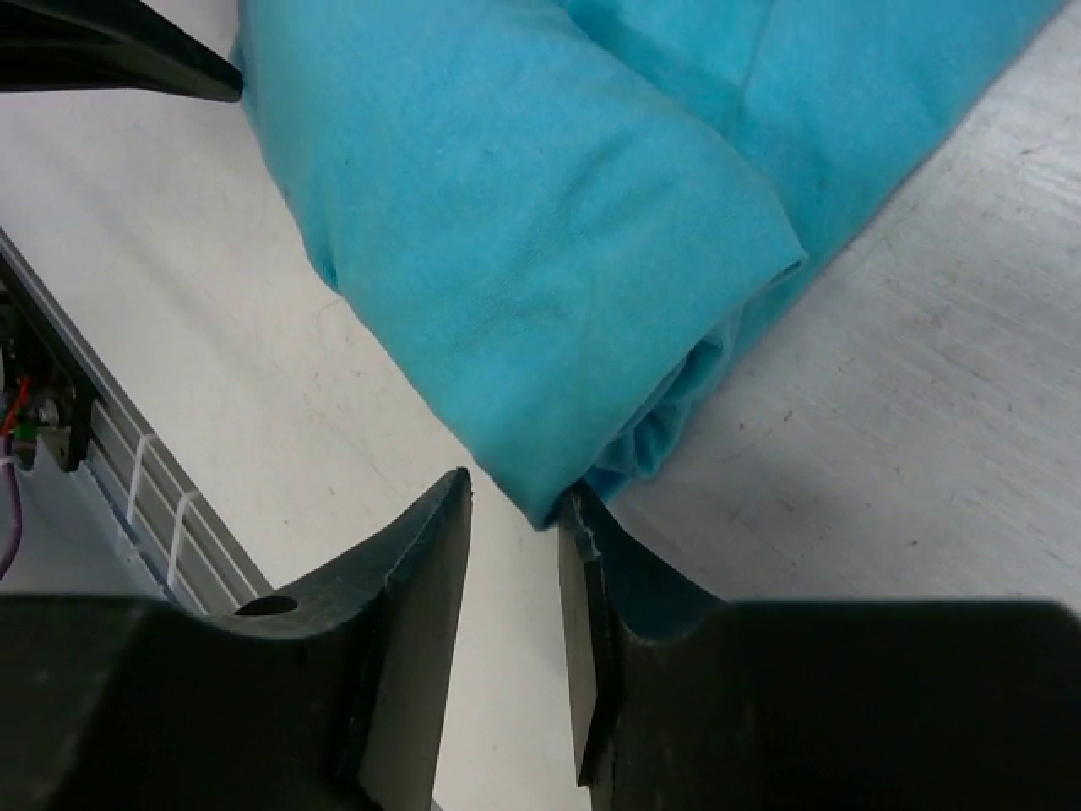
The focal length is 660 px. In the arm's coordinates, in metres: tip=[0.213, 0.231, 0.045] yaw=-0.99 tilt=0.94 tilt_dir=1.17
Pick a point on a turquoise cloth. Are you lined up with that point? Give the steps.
Turquoise cloth: pixel (568, 201)
Spot straight below the gripper: (513, 489)
Offset right in the picture ≈ 0.021 m
Offset up in the picture ≈ 0.059 m
Picture right, in the arm's axes = (cos(yaw), sin(yaw)) = (cos(-0.99), sin(-0.99)) = (0.549, -0.836)
Picture up, in the arm's axes = (-sin(yaw), cos(yaw)) = (0.836, 0.549)
Move = offset right × picture right + offset up × picture up = 0.021 × (0.549, -0.836) + 0.059 × (0.836, 0.549) = (0.061, 0.015) m
Goal = tip + move = (0.213, 0.231) + (0.061, 0.015) = (0.274, 0.246) m
Distance to move = √(0.061² + 0.015²) = 0.063 m
Lined up (within 0.02 m)? 0.063 ≥ 0.02, so no
